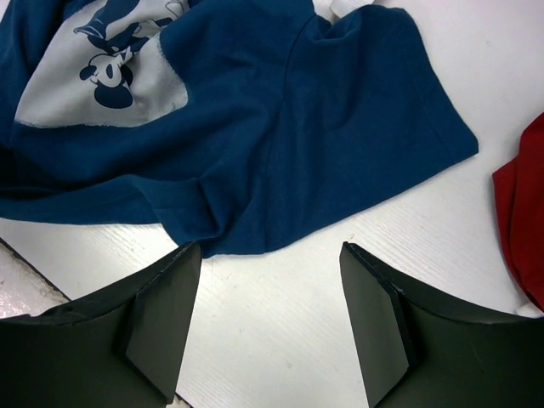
Input: Tell me how much farther the gripper must advance to line up with the fabric at <239, 123>. (in m)
Output: 0.165 m
Input: I'm aiming for the fabric at <239, 123>: left or right from here?
Output: left
